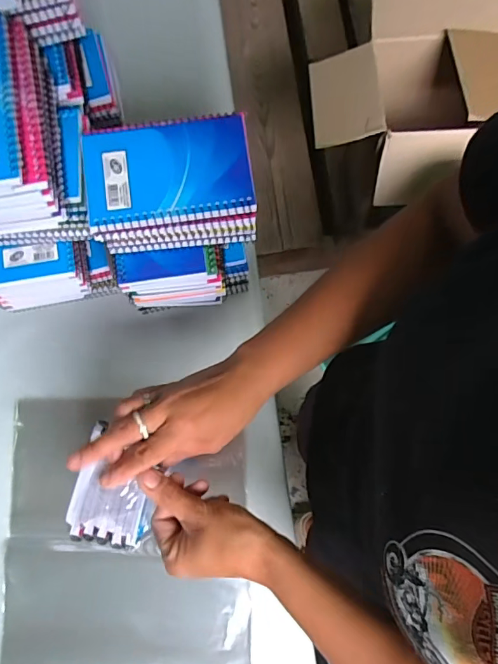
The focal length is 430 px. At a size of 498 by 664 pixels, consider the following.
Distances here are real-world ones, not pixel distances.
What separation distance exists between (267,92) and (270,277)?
1.689 feet

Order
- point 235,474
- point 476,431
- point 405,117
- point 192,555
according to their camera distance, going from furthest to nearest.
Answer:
point 405,117 → point 235,474 → point 192,555 → point 476,431

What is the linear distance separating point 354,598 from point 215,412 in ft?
0.545

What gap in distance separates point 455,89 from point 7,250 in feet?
3.692

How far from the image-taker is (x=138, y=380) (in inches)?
19.04

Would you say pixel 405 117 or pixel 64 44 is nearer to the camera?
pixel 64 44

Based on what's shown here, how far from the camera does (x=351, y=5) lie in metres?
1.471

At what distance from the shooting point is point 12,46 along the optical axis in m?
0.333

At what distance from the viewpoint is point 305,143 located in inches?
52.91

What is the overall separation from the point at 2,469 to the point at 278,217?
995mm

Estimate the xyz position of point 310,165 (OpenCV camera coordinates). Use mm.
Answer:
(164, -446, 1332)

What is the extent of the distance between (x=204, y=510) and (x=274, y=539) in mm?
56

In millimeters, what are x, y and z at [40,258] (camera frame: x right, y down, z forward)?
(-194, -63, 403)

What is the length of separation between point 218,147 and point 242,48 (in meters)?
1.198

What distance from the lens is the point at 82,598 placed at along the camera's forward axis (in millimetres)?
396

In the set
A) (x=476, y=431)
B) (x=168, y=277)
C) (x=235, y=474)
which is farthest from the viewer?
(x=235, y=474)

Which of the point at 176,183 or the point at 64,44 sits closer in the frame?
the point at 176,183

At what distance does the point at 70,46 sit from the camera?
40.6cm

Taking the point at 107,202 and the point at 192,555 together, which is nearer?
the point at 192,555

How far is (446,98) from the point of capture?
1167 millimetres

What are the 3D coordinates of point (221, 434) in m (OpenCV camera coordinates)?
(-0.023, 0.084, 0.330)

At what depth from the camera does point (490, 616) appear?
0.596ft

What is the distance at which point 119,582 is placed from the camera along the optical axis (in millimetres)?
407
